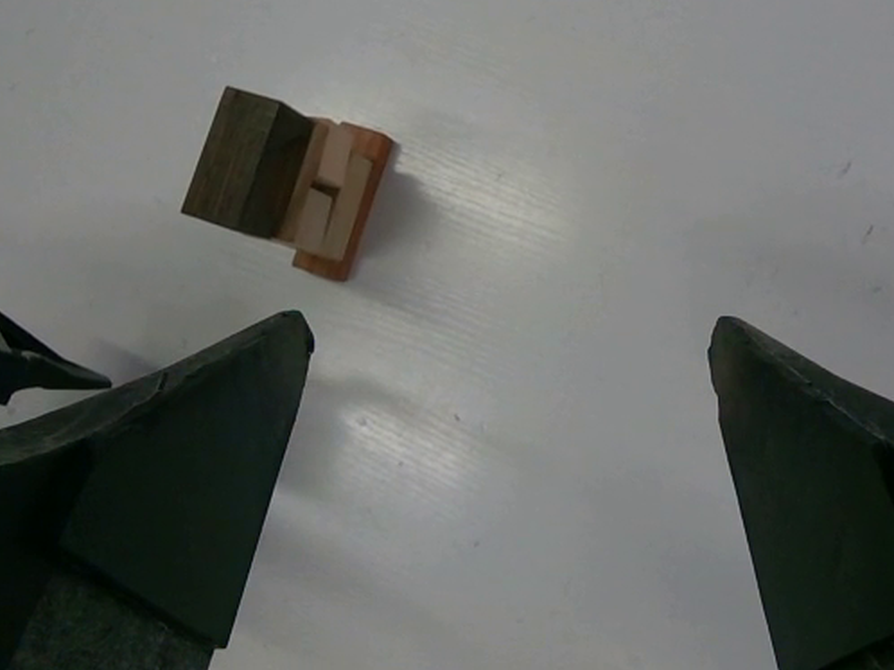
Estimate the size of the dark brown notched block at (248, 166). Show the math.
True size ≈ 5.8 cm
Edge pixels: (228, 226), (272, 99)
Size in pixels = √((272 − 228)² + (226 − 99)²) = 134 px
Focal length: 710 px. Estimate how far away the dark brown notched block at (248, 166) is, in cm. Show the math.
Distance = focal length × true size ÷ size in pixels = 710 × 5.8 ÷ 134 = 30.7 cm
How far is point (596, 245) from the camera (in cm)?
39.3
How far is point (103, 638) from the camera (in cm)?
8.1
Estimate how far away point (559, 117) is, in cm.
40.6
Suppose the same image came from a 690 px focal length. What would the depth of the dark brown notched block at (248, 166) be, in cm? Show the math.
Distance = focal length × true size ÷ size in pixels = 690 × 5.8 ÷ 134 = 29.9 cm
